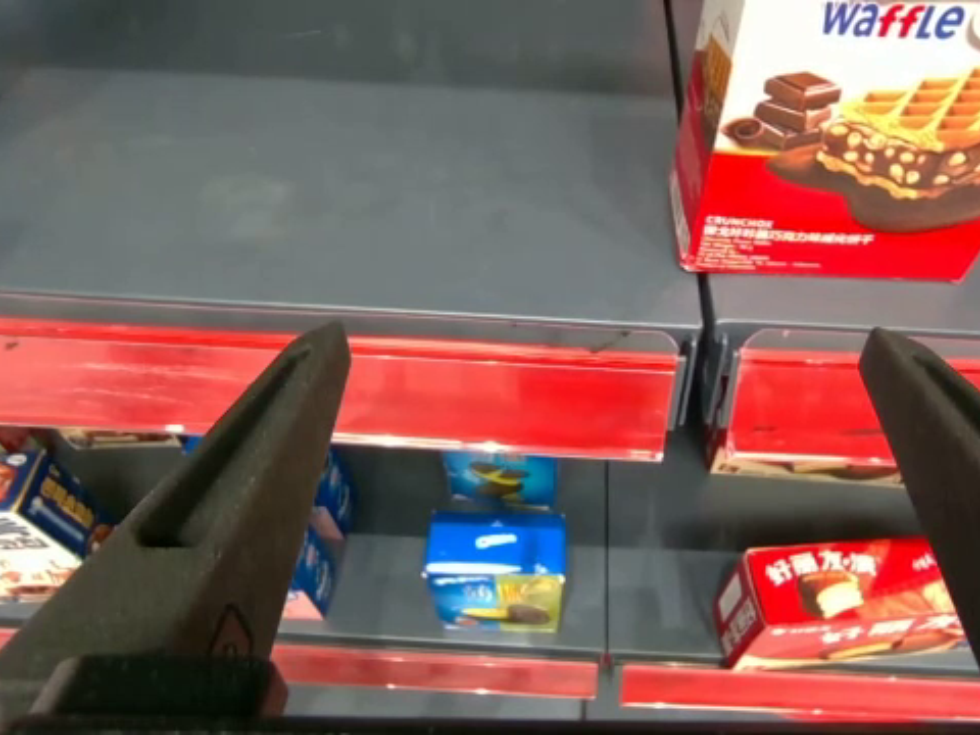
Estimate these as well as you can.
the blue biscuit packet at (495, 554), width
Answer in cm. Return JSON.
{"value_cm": 9.6}
